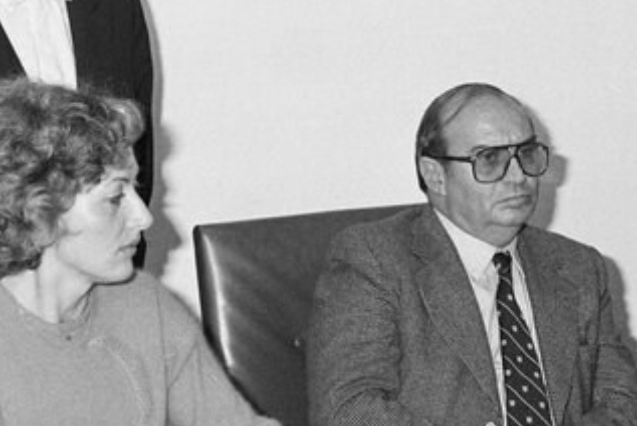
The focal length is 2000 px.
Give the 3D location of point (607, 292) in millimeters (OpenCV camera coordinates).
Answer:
(528, 145, 3630)

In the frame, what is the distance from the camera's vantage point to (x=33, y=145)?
8.87ft

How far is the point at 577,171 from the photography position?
191 inches

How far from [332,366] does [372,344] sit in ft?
0.26

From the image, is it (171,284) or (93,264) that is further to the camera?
(171,284)

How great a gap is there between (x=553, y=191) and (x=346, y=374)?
1629mm

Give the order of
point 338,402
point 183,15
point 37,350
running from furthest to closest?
point 183,15
point 338,402
point 37,350

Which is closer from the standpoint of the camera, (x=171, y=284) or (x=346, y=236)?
(x=346, y=236)

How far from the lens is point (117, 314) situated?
280 centimetres

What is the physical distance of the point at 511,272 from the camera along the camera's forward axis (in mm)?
3544

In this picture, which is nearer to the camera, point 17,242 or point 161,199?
point 17,242

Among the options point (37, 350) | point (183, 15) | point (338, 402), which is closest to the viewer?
point (37, 350)

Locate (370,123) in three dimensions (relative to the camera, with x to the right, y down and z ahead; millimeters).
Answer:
(120, -206, 4605)

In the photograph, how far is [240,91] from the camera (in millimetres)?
4484

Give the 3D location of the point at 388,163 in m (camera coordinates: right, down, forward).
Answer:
(0.16, -0.11, 4.63)

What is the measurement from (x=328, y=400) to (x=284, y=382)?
0.10m

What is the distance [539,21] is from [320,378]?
1668 mm

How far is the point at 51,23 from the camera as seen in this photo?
384 cm

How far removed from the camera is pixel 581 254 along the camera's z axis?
3615mm

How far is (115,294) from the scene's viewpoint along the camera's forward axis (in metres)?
2.83

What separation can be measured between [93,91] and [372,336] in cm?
76

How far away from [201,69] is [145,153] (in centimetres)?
51

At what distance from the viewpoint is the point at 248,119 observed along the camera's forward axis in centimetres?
449
